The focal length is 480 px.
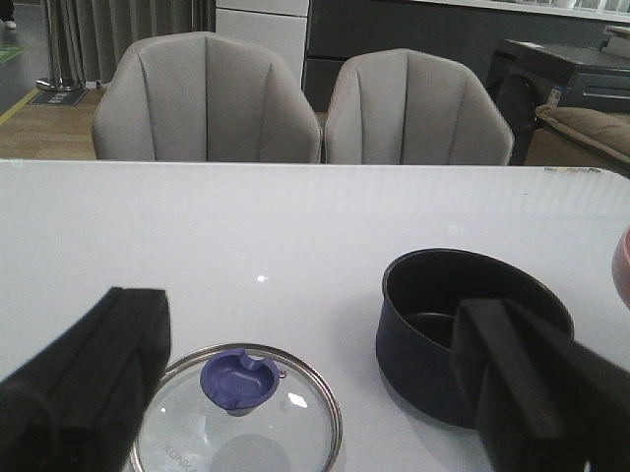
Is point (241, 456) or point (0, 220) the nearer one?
point (241, 456)

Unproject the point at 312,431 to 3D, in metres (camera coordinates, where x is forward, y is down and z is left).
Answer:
(0.412, 0.181, 0.002)

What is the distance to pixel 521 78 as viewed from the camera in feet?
6.701

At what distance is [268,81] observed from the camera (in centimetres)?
108.0

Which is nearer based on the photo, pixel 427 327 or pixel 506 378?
pixel 506 378

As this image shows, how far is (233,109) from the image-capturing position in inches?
42.89

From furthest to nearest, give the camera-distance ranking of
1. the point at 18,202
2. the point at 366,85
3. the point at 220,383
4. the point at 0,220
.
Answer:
1. the point at 366,85
2. the point at 18,202
3. the point at 0,220
4. the point at 220,383

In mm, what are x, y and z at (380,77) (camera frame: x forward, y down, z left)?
(1176, -337, -157)

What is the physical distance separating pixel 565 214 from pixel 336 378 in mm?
576

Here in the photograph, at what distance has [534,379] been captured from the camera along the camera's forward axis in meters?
0.087

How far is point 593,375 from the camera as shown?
7.8 centimetres

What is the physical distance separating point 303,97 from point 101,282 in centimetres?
67.1

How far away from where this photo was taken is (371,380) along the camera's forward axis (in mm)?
465

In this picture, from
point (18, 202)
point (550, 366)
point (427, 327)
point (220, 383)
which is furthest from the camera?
point (18, 202)

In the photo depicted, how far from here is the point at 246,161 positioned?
44.13 inches

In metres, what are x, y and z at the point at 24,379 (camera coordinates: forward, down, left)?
(0.077, 0.025, 0.046)

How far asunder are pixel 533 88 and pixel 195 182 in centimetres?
165.7

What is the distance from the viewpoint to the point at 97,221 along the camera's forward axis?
0.665 metres

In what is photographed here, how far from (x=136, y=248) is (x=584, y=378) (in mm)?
607

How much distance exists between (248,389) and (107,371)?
0.317 metres

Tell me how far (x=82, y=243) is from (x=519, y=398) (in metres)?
0.626

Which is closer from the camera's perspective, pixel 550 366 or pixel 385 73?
pixel 550 366

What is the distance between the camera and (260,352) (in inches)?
18.54
